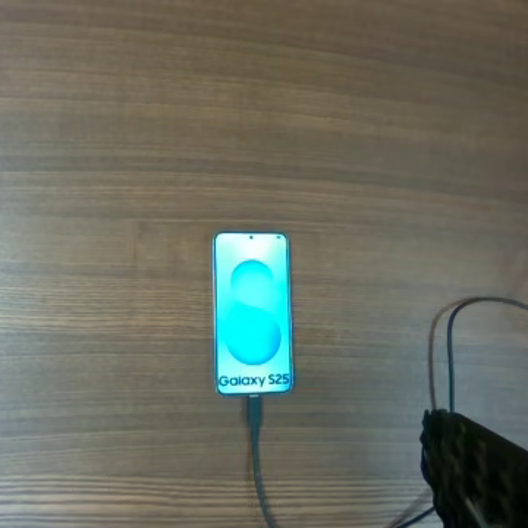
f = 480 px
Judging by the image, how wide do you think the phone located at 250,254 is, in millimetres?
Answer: Approximately 70 millimetres.
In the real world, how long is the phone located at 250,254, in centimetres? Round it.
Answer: Somewhere around 14 centimetres.
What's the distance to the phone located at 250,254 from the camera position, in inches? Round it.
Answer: The depth is 17 inches.
